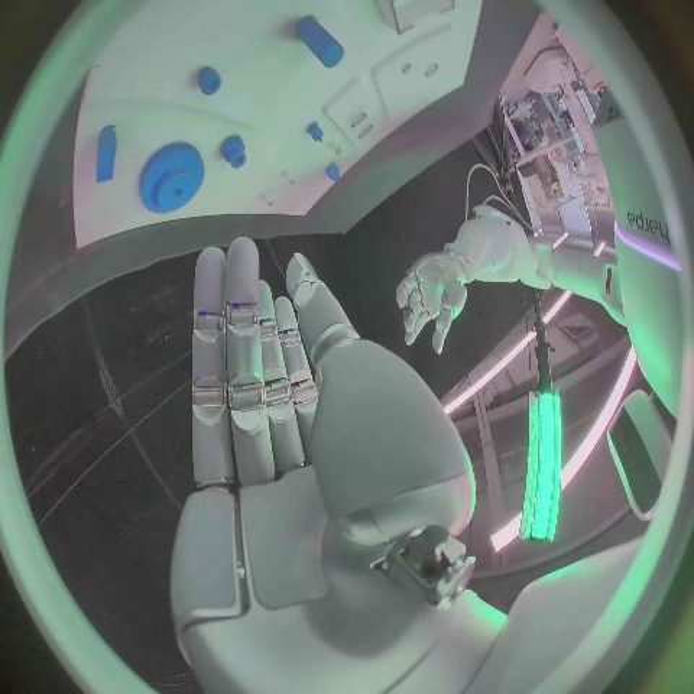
The surface at x=284, y=142 vs the surface at x=297, y=159, which is nearer the lens? Reply in plain English.
Answer: Pretty sure it's the surface at x=284, y=142.
What's the depth of the surface at x=232, y=232 in this frame? Measure in inches. Reply in plain English.
Answer: 10.8 inches from the camera.
Could you estimate how far the surface at x=213, y=240 is from the camera? Measure in inches. Reply in plain English.
Answer: The surface at x=213, y=240 sits about 10.1 inches away.
How much distance separates the camera from the surface at x=359, y=311? Measure in inches. Reply in plain English.
Answer: 42.5 inches.
